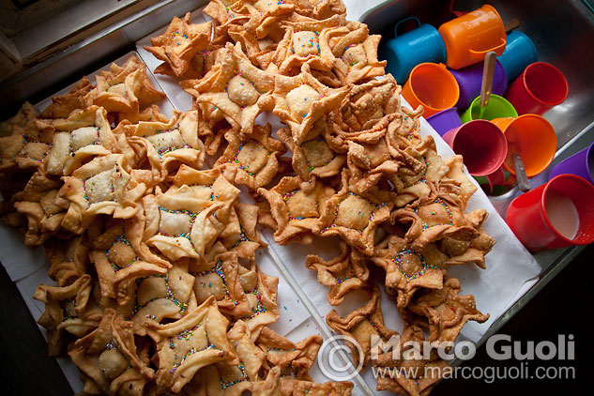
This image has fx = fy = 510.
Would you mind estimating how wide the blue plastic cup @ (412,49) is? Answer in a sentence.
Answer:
The true width of the blue plastic cup @ (412,49) is 8.8 cm.
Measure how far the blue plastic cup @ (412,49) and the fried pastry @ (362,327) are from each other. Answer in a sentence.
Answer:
Measured point to point, the blue plastic cup @ (412,49) and the fried pastry @ (362,327) are 39.5 cm apart.
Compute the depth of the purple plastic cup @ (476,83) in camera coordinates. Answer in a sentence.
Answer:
The z-distance from the camera to the purple plastic cup @ (476,83) is 72.2 cm.
